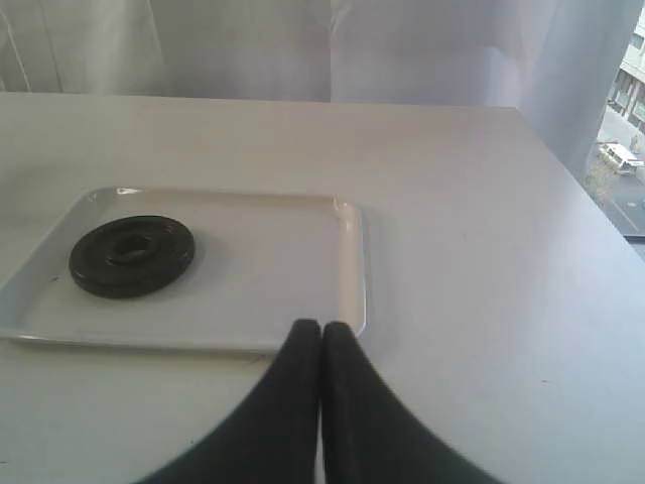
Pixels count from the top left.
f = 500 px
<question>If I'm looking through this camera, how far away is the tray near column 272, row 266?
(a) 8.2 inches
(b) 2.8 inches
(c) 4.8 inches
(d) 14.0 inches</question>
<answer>(d)</answer>
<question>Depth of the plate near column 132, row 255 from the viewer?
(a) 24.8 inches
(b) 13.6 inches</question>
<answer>(b)</answer>
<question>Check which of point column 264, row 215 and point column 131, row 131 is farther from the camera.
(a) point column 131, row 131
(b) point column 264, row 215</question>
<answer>(a)</answer>
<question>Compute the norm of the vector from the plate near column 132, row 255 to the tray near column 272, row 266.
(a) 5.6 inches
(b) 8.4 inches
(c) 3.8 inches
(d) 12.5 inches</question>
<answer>(c)</answer>
